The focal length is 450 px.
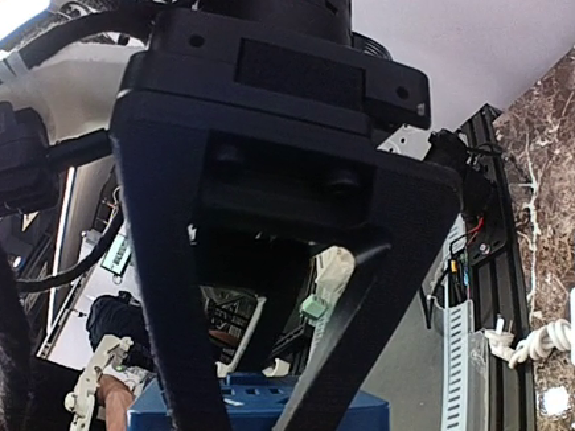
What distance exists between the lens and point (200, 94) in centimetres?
7.5

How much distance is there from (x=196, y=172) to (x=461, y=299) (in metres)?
0.55

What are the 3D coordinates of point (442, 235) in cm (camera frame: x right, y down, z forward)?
(3.0, 0.4, 8.5)

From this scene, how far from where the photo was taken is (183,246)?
7.4 cm

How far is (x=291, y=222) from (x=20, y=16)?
31.11 inches

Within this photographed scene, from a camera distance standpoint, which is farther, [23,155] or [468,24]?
[468,24]

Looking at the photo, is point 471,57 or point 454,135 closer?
point 454,135

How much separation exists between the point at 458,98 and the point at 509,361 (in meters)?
0.49

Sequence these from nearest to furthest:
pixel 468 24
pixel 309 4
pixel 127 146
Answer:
pixel 127 146 < pixel 309 4 < pixel 468 24

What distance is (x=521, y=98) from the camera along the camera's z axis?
635mm

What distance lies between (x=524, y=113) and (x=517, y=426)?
45.1 cm

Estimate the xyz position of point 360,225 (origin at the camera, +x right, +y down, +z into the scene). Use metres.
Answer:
(0.013, 0.002, 0.083)

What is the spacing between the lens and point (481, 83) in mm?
708

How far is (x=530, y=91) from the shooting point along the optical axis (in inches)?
24.39

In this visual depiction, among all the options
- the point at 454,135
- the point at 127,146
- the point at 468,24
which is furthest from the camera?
the point at 468,24

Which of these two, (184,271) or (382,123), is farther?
(382,123)

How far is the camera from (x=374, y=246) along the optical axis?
8.6 cm

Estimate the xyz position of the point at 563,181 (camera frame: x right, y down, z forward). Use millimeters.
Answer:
(333, -45, 478)

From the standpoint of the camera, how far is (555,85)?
565 mm

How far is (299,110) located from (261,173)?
1.4 cm

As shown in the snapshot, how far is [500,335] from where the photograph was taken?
43.3 cm

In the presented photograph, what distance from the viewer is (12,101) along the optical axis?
0.11 metres

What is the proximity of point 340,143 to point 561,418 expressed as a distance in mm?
397
